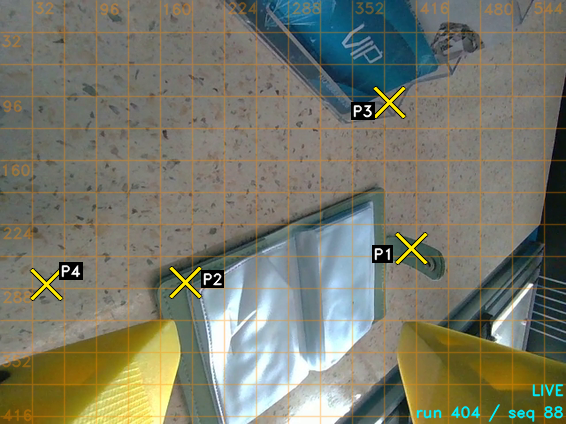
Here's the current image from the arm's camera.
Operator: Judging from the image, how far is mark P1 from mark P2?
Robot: About 0.163 m
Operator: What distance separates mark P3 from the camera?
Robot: About 0.225 m
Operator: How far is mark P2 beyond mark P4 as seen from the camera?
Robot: About 0.030 m
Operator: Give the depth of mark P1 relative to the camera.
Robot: About 0.244 m
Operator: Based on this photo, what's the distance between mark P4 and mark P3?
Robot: About 0.210 m
